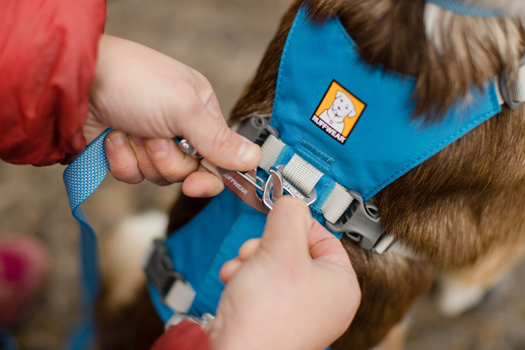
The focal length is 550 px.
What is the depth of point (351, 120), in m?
0.349
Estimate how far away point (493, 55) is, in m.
0.318
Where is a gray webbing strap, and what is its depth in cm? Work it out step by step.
Pixel: (333, 200)
Edges: (262, 144), (412, 257)
Size in the image = sqrt((412 - 262)^2 + (257 - 144)^2) = 188 px
Real size: about 13.1 cm
Distance = focal length * real size / size in the image = 550 * 13.1 / 188 = 38.3 cm
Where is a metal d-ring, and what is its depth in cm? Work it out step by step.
Pixel: (281, 186)
Edges: (265, 184), (316, 199)
Size in the image = sqrt((316 - 265)^2 + (199 - 184)^2) = 53 px
Real size: about 3.7 cm
Distance = focal length * real size / size in the image = 550 * 3.7 / 53 = 38.4 cm
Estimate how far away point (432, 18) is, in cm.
31.4
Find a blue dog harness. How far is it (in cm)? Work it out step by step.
Pixel: (314, 156)
Edges: (152, 295), (493, 82)
Size in the image = sqrt((493 - 152)^2 + (295 - 82)^2) = 402 px
Real size: about 26.6 cm
Distance = focal length * real size / size in the image = 550 * 26.6 / 402 = 36.4 cm
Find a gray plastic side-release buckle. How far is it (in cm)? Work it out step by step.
Pixel: (362, 224)
Edges: (346, 191), (381, 253)
Size in the image = sqrt((381 - 346)^2 + (253 - 191)^2) = 71 px
Real size: about 5.0 cm
Distance = focal length * real size / size in the image = 550 * 5.0 / 71 = 38.7 cm
